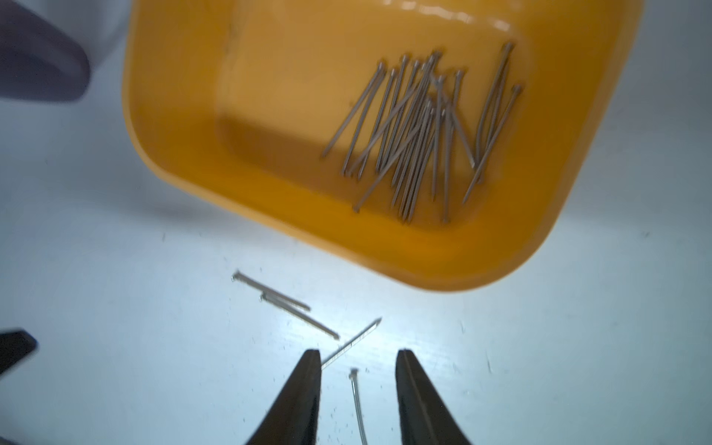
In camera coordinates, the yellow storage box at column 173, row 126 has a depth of 173 mm.
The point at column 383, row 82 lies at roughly 175 mm from the camera.
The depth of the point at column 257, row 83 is 197 mm.
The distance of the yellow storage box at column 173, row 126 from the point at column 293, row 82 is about 89 mm.
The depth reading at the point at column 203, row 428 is 243 mm.
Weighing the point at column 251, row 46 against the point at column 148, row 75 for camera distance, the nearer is the point at column 148, row 75.
